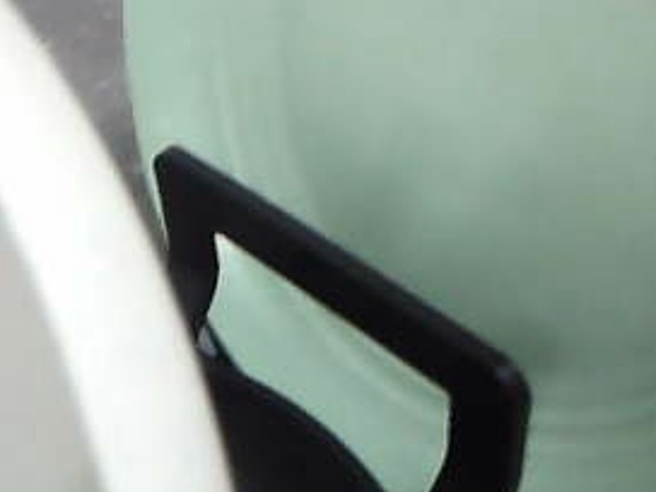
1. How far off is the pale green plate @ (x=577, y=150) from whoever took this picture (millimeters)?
245 mm
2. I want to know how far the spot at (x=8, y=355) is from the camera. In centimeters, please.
15.0 cm
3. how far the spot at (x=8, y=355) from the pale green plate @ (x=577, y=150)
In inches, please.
5.5 in
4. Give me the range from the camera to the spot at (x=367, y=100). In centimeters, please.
28.6 cm
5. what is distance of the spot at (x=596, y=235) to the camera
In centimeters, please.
24.2 cm
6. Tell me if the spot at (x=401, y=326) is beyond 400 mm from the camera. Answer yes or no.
No
